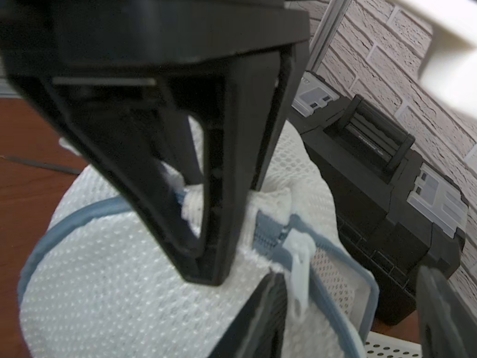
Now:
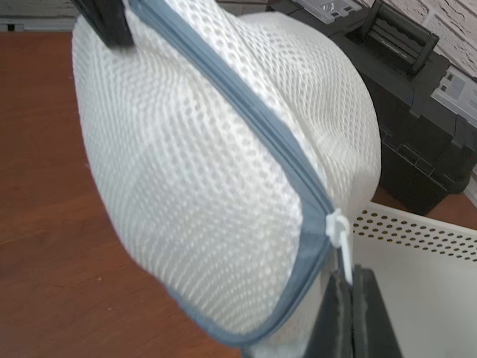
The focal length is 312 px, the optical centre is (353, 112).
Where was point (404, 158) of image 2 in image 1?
[377, 265]
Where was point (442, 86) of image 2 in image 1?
[416, 188]
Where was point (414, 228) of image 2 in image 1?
[386, 350]
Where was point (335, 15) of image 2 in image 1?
[314, 106]
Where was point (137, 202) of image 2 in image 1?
out of view
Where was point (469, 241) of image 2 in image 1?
out of view
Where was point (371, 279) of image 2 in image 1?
on the gripper
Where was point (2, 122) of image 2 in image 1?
out of view
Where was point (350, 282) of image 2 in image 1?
on the gripper
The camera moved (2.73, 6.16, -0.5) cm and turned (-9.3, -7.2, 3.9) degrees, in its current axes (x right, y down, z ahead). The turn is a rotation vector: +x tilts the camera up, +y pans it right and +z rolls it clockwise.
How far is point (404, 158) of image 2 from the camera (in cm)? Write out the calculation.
In image 1: (377, 265)
Lens distortion: small, but non-square pixels can throw off triangulation
Depth by eye ≈ 47.7 cm
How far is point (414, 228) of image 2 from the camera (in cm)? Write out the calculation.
In image 1: (386, 350)
Lens distortion: small, but non-square pixels can throw off triangulation
Depth by eye ≈ 43.7 cm
